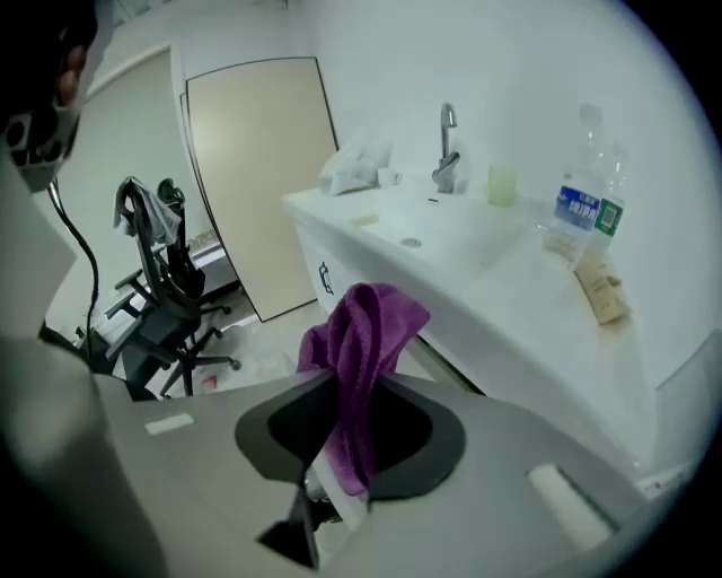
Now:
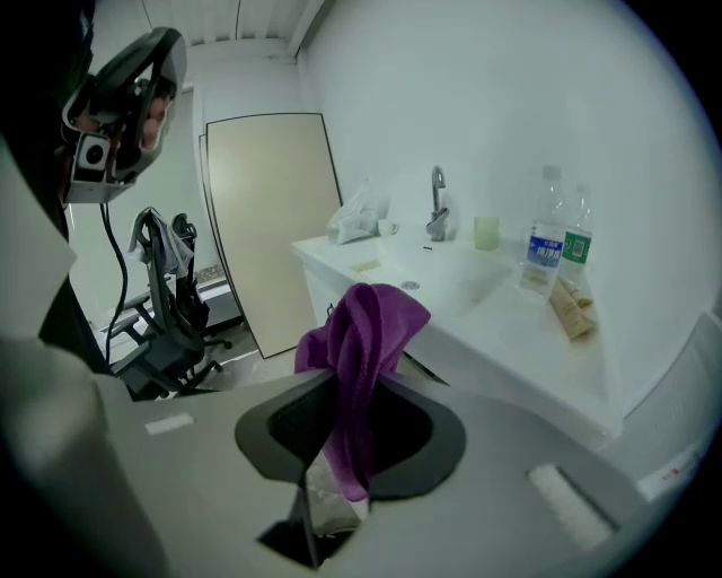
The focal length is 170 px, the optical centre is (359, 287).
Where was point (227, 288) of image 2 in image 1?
[221, 252]
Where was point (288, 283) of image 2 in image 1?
[282, 243]
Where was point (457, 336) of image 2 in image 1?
[467, 305]
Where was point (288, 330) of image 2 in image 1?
[284, 291]
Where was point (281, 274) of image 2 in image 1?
[274, 234]
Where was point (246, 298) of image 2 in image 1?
[239, 262]
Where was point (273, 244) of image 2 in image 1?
[264, 201]
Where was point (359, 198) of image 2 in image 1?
[356, 142]
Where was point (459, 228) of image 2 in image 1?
[471, 179]
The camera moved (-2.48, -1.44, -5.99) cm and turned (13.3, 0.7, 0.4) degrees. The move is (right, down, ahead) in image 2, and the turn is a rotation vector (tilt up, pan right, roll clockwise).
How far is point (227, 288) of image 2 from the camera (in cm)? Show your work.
Match in image 1: (221, 252)
Lens distortion: too large to triangulate
Depth ≈ 155.6 cm
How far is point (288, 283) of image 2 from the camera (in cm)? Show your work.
Match in image 1: (282, 243)
Lens distortion: small
Without the rotation = (282, 243) rotated by (-13.3, -0.7, -0.4) degrees = (282, 284)
Disparity in x = 282 - 288 = -6 px, too small to triangulate
Depth ≈ 119.5 cm
